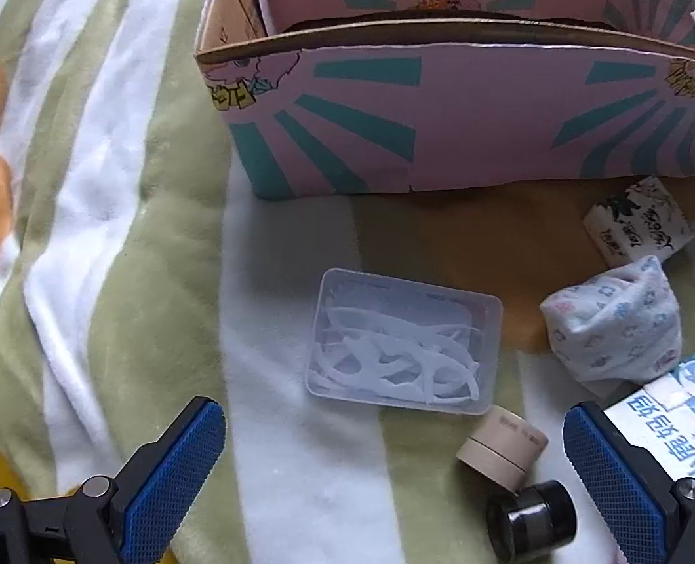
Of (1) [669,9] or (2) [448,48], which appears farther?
(1) [669,9]

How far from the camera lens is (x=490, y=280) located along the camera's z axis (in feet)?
0.625

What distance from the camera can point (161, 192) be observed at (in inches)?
9.03

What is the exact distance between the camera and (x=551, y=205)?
20.1 cm

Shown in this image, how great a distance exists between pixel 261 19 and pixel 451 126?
146 mm

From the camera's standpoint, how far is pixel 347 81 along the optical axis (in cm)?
14.3

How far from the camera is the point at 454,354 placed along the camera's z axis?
177 mm

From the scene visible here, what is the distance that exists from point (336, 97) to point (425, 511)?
0.595 ft

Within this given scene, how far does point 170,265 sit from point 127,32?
248 millimetres

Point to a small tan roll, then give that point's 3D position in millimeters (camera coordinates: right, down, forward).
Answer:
(502, 454), at (62, 71, 146)

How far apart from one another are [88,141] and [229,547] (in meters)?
0.279

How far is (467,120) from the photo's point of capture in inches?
6.54

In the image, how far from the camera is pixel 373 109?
15.8 cm

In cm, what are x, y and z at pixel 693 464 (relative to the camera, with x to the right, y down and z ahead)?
(14.6, 8.0, 11.2)

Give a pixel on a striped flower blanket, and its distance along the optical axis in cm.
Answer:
(88, 255), 21.1 cm

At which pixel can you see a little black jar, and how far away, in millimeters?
[530,520], 134 millimeters

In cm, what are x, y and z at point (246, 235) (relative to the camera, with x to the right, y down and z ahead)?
(-5.2, -2.4, 20.2)

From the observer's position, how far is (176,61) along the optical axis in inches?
10.30

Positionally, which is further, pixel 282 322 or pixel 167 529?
pixel 282 322

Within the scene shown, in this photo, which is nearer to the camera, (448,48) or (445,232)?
(448,48)
